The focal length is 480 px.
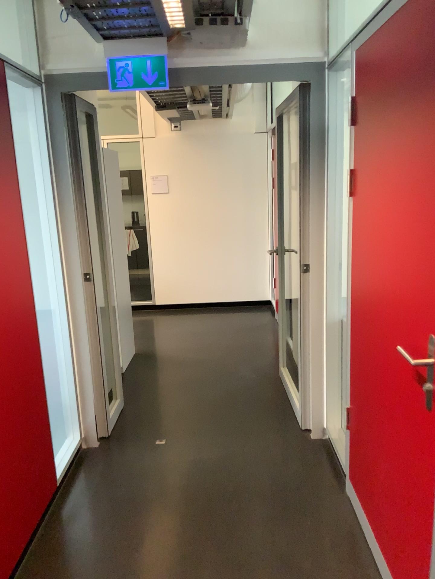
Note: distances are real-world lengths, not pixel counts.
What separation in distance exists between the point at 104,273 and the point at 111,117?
1.73 meters

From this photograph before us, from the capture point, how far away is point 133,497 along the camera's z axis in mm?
2479

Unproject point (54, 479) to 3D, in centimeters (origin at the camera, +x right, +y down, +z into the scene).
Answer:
(-83, 100, 243)

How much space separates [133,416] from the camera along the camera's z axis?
11.0 ft

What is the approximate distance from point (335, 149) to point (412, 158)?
114cm

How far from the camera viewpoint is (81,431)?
115 inches

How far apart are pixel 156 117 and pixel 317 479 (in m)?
3.64

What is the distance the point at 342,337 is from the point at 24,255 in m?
1.68

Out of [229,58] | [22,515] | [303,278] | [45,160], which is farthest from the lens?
[303,278]

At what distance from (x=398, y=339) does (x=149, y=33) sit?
196cm

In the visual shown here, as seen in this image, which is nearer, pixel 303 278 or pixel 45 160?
pixel 45 160

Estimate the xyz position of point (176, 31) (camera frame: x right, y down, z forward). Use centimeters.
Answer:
(-21, -130, 247)

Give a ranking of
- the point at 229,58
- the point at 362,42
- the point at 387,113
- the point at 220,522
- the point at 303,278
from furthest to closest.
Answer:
the point at 303,278, the point at 229,58, the point at 220,522, the point at 362,42, the point at 387,113

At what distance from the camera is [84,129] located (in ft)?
9.09

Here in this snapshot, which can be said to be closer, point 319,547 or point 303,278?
point 319,547

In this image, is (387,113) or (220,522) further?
(220,522)

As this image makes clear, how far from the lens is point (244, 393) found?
11.9 ft

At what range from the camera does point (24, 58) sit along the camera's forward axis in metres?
2.44

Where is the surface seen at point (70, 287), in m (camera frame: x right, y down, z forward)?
(-0.85, 0.02, 2.79)

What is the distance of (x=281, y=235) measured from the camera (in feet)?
13.7

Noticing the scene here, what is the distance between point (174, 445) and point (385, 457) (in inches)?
59.3

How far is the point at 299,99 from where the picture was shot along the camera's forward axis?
2.69m

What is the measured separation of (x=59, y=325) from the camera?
2707 millimetres
